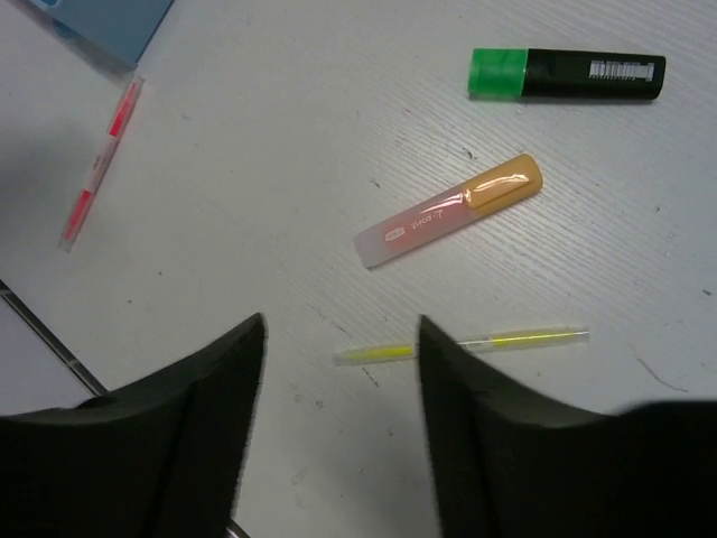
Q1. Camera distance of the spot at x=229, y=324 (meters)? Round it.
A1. 0.31 meters.

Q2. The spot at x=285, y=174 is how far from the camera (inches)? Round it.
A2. Roughly 12 inches from the viewpoint.

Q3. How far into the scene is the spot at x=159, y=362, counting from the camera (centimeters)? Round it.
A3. The spot at x=159, y=362 sits about 33 centimeters away.

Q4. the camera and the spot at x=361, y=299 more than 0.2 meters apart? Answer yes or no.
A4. Yes.

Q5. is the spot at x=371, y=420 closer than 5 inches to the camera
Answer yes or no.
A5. No.

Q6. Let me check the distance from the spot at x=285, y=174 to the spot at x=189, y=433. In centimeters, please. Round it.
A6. Roughly 25 centimeters in a straight line.

